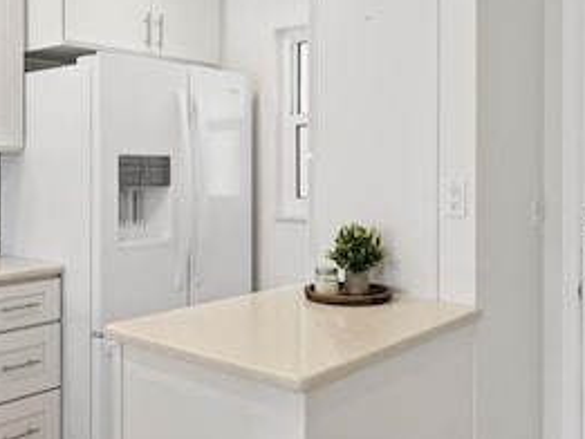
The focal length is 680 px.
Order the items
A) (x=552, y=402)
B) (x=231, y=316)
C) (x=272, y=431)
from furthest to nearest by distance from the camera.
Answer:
(x=552, y=402)
(x=231, y=316)
(x=272, y=431)

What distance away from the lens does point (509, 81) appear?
7.65 ft

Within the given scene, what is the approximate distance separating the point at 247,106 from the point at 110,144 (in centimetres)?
88

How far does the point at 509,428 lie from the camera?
240 centimetres

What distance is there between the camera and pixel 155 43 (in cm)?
347

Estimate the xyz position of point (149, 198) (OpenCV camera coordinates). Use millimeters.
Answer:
(-676, -104, 3187)

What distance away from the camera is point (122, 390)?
1.89 metres

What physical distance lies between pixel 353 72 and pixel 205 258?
4.41 ft

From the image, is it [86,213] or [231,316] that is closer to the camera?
[231,316]

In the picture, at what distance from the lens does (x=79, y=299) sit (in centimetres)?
299

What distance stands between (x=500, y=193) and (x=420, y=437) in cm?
86

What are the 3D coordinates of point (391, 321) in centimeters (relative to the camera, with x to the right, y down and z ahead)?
(28, 28, 197)

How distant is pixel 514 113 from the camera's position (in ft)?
7.78

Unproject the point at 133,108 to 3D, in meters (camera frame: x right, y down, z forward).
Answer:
(-0.71, -0.49, 2.97)

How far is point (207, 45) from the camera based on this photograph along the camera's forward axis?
12.3ft

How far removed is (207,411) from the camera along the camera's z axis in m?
1.68

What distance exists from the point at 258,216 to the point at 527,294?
1620 millimetres

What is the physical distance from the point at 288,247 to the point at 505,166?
1.53 m

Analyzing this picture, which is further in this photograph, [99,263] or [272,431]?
[99,263]

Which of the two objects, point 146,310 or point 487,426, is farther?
point 146,310

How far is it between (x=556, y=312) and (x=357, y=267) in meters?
0.90

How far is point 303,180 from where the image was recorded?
365 centimetres

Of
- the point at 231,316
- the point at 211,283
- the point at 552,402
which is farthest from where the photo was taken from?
the point at 211,283
